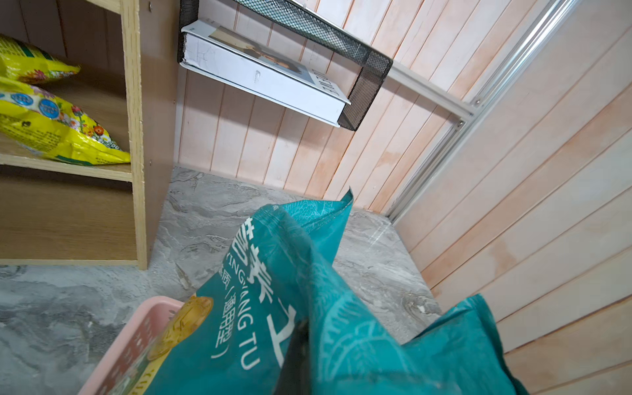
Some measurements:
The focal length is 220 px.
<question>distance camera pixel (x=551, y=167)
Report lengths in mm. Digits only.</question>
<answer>467</answer>
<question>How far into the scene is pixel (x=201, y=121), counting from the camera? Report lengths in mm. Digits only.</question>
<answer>497</answer>
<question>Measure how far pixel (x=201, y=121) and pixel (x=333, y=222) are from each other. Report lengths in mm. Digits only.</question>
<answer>448</answer>
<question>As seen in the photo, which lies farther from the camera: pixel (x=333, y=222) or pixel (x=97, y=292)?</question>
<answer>pixel (x=97, y=292)</answer>
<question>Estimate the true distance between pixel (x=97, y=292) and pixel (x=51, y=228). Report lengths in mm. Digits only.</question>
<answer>111</answer>
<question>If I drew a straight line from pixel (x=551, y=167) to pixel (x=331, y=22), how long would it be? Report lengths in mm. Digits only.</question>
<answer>538</answer>
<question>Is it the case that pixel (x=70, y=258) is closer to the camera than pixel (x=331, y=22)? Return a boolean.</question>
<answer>true</answer>
